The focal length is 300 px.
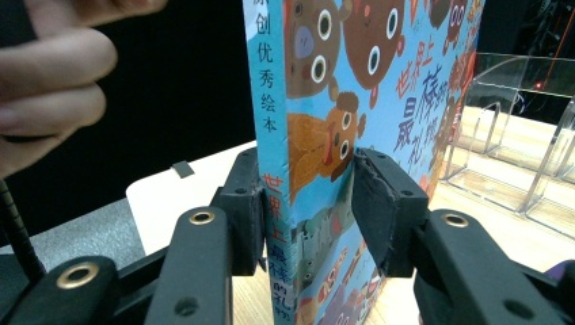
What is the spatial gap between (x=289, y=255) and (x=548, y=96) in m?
2.175

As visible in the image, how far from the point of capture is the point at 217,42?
0.975m

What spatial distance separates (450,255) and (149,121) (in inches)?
40.98

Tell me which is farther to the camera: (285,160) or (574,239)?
(574,239)

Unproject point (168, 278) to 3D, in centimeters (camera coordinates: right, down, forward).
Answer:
(-2.1, 2.0, 5.2)

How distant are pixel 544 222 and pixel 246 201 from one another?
34.0 cm

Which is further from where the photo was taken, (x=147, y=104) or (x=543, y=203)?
(x=147, y=104)

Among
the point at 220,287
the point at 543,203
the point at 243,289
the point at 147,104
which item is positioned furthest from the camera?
the point at 147,104

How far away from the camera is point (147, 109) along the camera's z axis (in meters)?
0.949

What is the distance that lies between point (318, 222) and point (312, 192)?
0.039 ft

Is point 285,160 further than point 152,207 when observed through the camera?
No

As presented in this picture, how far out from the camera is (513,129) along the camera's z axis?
46.3 cm

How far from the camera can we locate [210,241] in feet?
0.202

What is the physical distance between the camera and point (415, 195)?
2.92 inches

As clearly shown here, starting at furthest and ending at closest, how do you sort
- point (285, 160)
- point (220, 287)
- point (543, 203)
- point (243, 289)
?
point (543, 203)
point (243, 289)
point (285, 160)
point (220, 287)

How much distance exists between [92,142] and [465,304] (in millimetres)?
1082

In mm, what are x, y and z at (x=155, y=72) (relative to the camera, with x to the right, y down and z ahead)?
(-412, -286, 921)

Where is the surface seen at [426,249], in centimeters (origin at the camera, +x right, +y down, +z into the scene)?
(3.4, 2.1, 7.0)

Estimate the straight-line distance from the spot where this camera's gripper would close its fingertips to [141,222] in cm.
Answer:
29.3

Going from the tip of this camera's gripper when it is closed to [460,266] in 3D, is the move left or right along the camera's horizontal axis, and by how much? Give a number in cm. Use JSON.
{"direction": "right", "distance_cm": 2.5}

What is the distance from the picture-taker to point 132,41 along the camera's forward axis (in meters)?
0.863

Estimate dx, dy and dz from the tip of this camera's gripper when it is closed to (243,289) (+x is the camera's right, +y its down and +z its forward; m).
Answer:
(-0.045, 0.099, 0.137)

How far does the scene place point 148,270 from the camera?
0.066m

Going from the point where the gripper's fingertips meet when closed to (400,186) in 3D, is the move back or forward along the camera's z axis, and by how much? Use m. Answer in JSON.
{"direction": "back", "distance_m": 0.034}

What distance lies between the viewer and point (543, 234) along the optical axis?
10.80 inches

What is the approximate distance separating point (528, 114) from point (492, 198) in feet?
5.703

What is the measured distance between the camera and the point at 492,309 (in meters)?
0.048
